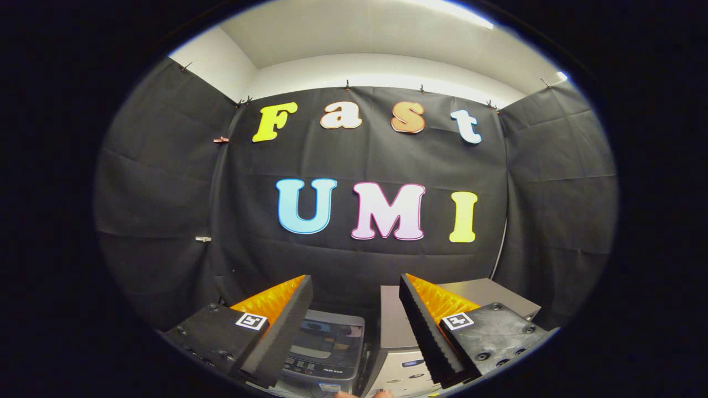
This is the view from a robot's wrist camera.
### Depth estimate for the spot at (336, 208), please.
a: 33.6 inches
b: 63.9 inches
a

### How far from the camera would you say the spot at (353, 106) is?
a: 57.3 inches
b: 36.1 inches
c: 91.1 inches
d: 144.9 inches
b

### Along the viewing direction, how far away is the spot at (346, 231)?
a: 60.9 inches
b: 33.0 inches
b

### The spot at (361, 182) closer than the spot at (243, 310)?
a: Yes
b: No
b

### How far is the spot at (395, 205) from me, looking through this camera?
a: 33.4 inches
b: 49.5 inches
c: 109.1 inches
d: 73.5 inches
a

